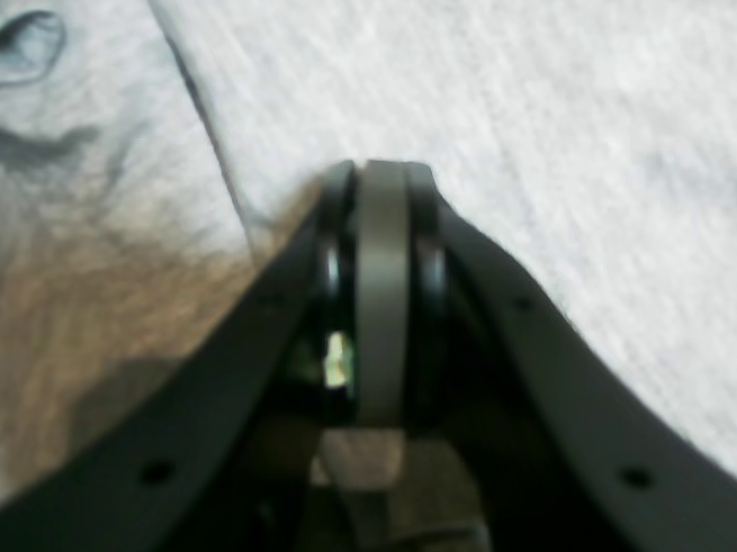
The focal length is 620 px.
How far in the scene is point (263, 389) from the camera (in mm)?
69

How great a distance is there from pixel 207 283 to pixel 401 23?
0.061 metres

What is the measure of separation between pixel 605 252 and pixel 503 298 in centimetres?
5.0

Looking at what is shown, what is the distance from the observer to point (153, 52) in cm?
10.7

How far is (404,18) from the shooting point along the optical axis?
117mm

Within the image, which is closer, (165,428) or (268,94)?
(165,428)

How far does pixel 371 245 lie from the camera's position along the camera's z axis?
93 mm

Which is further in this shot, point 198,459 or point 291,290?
point 291,290

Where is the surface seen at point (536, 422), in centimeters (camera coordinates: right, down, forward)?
(1.8, 1.5, 6.4)

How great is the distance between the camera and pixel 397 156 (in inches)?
4.62

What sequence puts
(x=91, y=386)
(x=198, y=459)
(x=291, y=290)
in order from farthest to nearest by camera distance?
(x=91, y=386) → (x=291, y=290) → (x=198, y=459)

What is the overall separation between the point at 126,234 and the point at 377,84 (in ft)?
0.177

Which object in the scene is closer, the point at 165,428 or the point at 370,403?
the point at 165,428

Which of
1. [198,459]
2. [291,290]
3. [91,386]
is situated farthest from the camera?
[91,386]

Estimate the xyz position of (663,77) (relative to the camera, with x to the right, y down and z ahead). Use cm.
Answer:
(5.9, -4.0, 11.9)

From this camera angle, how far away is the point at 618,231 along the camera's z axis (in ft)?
0.393

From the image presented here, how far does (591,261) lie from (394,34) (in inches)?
2.31

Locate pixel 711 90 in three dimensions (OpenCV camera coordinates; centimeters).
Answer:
(6.9, -3.7, 11.9)

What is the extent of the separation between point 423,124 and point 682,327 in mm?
66

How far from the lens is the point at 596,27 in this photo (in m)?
0.119

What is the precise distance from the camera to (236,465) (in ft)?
0.209

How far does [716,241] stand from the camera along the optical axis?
0.394ft

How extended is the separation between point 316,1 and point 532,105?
0.046 m
